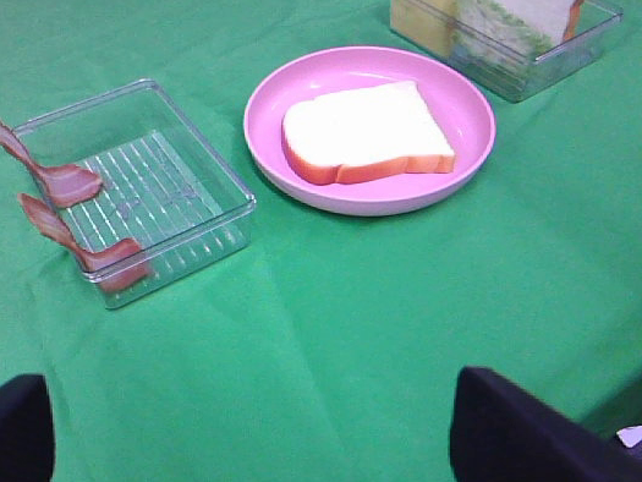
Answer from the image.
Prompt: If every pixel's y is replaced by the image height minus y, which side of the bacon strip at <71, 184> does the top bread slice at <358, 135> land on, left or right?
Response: right

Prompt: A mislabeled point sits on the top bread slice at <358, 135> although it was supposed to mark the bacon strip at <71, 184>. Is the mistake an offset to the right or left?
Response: right

